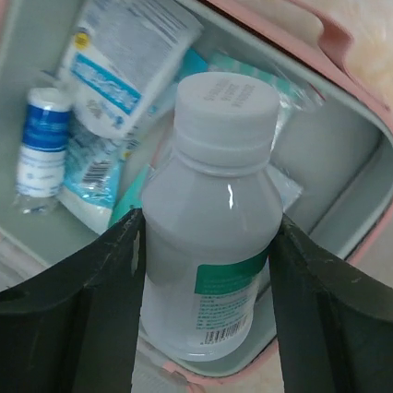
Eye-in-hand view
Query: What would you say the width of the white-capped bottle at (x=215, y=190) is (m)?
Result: 0.042
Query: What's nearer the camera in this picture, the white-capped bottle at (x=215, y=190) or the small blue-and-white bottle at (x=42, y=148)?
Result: white-capped bottle
